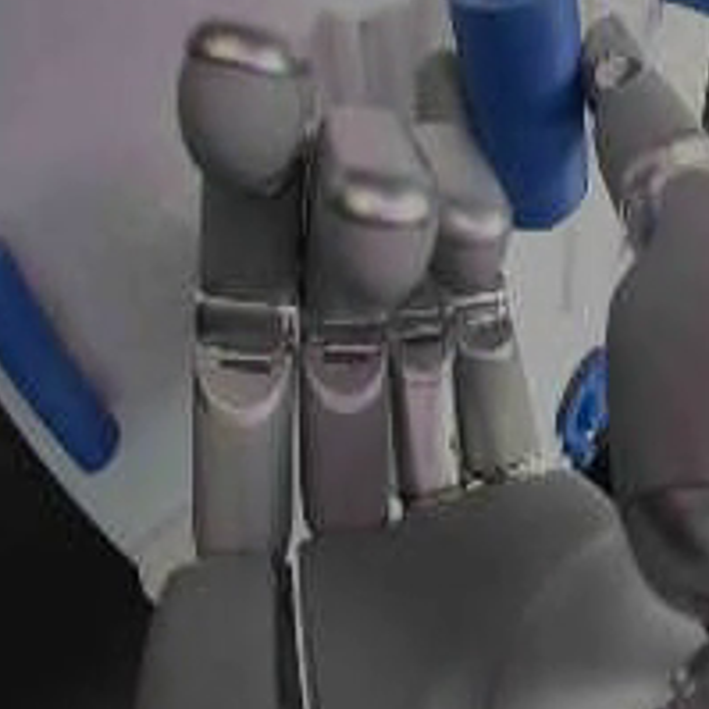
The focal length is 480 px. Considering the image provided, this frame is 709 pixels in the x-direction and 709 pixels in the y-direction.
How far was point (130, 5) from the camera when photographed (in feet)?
0.309

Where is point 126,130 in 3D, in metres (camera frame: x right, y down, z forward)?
(-0.057, -0.038, 0.108)

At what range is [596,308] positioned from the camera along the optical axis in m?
0.272

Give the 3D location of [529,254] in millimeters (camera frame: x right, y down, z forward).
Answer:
(78, -35, 205)

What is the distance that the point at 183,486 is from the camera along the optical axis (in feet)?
0.547

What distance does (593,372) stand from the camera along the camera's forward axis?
0.291 meters

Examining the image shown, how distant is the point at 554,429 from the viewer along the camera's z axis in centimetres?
31.0

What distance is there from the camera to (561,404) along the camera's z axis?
29.9 cm

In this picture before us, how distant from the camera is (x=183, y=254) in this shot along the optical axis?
130mm

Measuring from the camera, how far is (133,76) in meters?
0.102

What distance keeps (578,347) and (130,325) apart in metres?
0.249

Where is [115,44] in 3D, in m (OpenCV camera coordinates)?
(-0.058, -0.050, 0.097)

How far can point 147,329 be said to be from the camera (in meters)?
0.135
